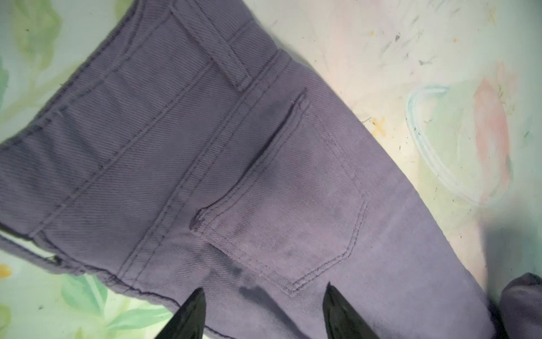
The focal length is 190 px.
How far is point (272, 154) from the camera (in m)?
0.153
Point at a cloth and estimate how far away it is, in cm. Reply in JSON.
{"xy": [194, 168], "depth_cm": 13.5}
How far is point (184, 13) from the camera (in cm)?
12.0
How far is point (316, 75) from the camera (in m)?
0.162
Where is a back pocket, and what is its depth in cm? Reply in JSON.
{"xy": [283, 224], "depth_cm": 16.3}
